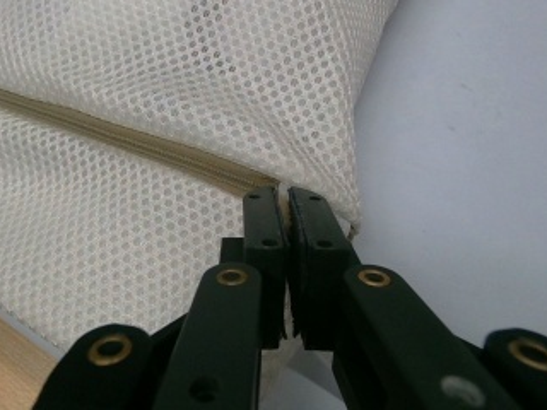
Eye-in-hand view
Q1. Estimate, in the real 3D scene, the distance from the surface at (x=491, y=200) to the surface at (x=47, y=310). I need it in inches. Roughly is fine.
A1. approximately 6 in

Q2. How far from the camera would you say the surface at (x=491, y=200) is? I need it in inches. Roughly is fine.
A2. approximately 6 in

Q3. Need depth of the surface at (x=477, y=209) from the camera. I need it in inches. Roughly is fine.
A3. approximately 6 in

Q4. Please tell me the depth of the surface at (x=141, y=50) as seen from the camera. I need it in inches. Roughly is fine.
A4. approximately 5 in

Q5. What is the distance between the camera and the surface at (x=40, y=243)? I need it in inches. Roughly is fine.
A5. approximately 5 in

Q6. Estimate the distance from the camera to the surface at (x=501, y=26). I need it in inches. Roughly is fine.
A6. approximately 8 in

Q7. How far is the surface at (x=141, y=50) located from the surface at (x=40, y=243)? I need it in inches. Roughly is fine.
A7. approximately 3 in

